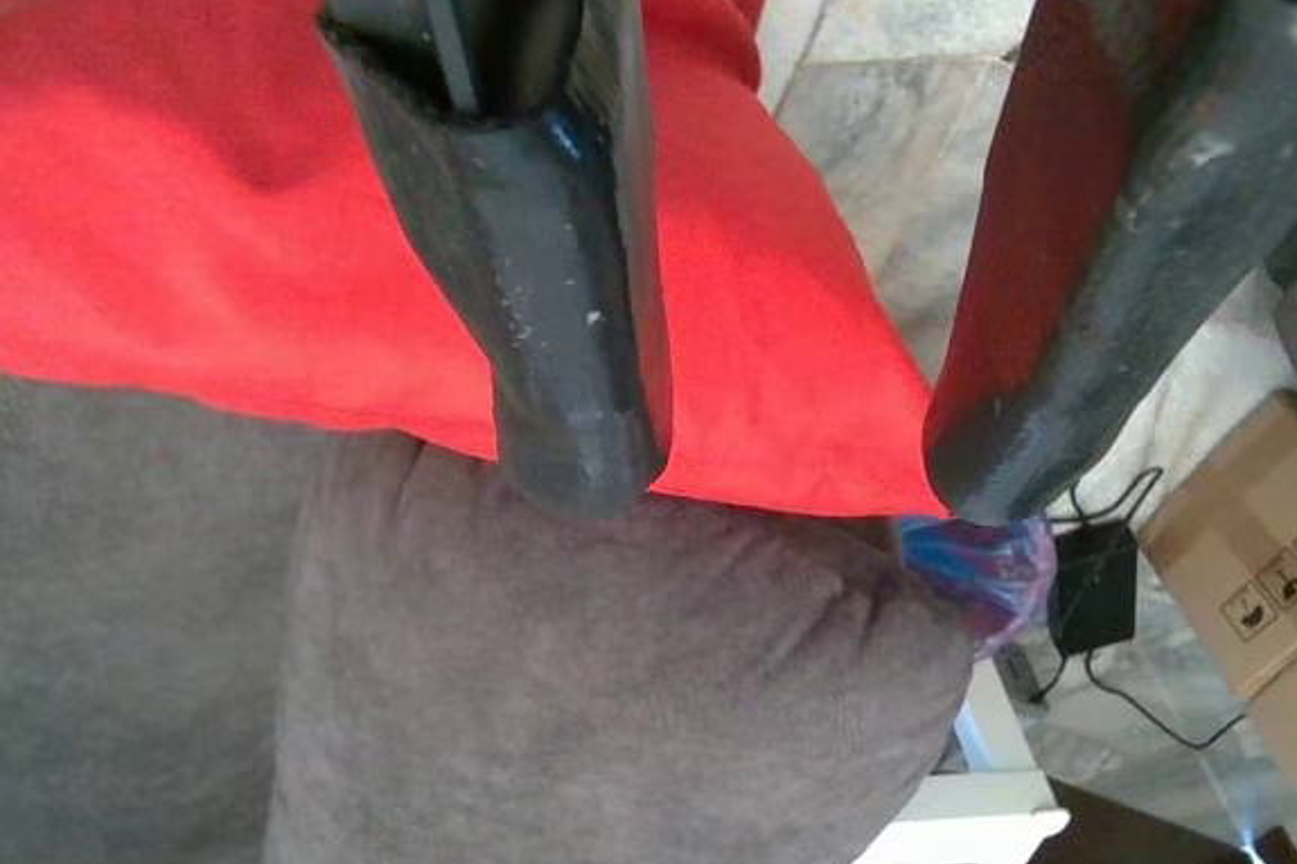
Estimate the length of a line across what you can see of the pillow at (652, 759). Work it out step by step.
True size ≈ 26.7 cm
Endpoints: (281, 721), (916, 787)
Size in pixels = √((916 - 281)² + (787 - 721)²) = 638 px
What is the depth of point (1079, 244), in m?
0.062
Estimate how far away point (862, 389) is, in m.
0.281
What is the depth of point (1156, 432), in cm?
98.3
